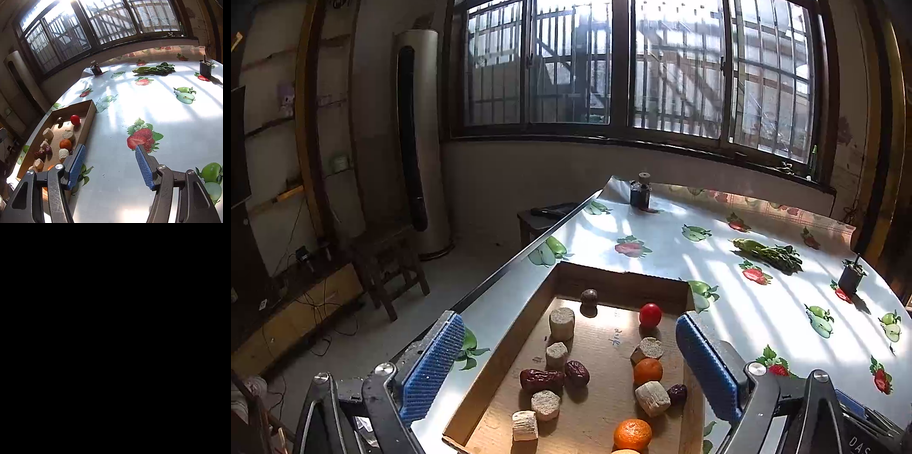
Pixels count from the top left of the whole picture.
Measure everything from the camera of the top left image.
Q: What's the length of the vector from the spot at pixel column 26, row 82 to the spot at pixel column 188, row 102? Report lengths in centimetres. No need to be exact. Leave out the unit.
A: 206
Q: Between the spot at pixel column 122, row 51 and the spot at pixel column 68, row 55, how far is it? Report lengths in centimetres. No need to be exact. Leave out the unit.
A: 91
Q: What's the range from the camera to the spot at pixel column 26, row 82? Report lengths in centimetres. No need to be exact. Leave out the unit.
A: 134
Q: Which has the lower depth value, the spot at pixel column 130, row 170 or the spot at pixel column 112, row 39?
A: spot at pixel column 130, row 170
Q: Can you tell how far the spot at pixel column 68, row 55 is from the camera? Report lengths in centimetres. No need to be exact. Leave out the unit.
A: 144
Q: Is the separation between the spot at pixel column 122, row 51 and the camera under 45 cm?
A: no
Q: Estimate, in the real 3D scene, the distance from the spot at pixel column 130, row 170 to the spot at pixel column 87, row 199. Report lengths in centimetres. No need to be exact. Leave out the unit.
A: 10
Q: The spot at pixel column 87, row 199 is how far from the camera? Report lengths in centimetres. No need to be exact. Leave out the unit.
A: 13
